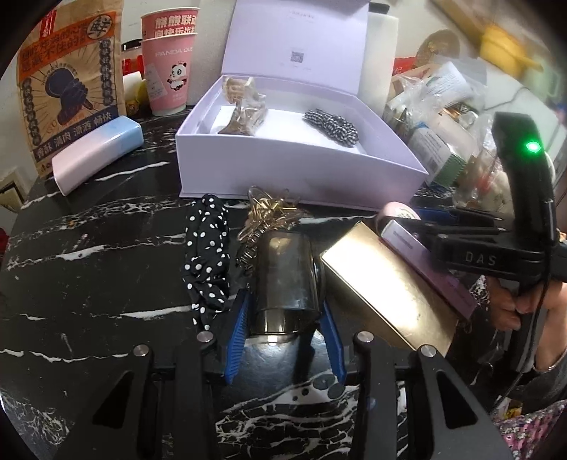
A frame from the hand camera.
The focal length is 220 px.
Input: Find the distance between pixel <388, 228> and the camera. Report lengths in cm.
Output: approx. 12.7 cm
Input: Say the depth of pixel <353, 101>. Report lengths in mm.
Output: approx. 298 mm
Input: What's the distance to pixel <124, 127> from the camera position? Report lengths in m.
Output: approx. 0.177 m
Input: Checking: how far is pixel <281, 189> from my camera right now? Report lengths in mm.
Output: approx. 176 mm
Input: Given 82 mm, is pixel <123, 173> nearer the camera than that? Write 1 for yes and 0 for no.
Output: 0
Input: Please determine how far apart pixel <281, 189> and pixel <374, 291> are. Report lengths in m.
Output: approx. 0.109 m
